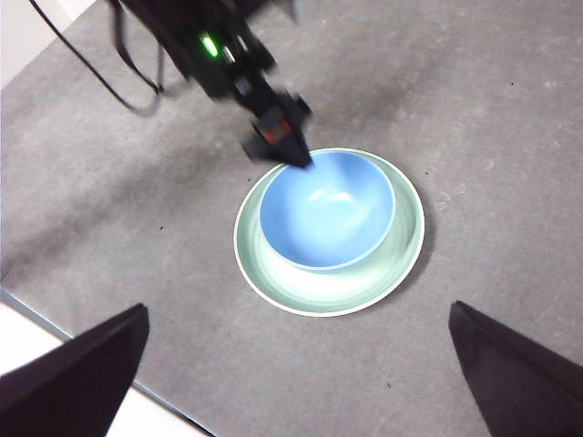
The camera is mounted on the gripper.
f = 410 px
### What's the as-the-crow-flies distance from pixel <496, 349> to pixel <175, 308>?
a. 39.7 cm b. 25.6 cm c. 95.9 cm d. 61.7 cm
a.

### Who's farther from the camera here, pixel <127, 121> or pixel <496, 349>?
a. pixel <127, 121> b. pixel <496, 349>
a.

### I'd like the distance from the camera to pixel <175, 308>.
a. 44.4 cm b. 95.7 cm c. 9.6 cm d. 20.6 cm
a.

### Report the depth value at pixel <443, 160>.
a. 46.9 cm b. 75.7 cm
a.

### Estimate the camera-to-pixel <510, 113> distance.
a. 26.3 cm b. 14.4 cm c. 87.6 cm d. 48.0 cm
d.

